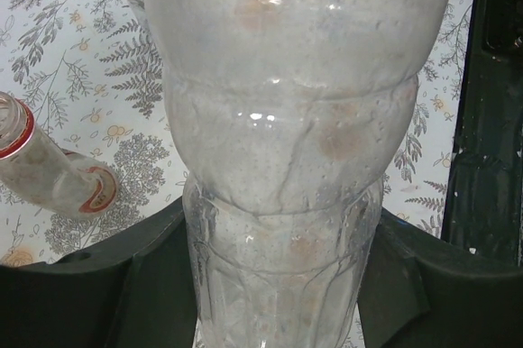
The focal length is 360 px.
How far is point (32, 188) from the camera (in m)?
0.229
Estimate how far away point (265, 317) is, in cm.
8.9
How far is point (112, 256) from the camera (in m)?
0.075
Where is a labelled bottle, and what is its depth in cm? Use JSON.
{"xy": [65, 182], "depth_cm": 24.2}
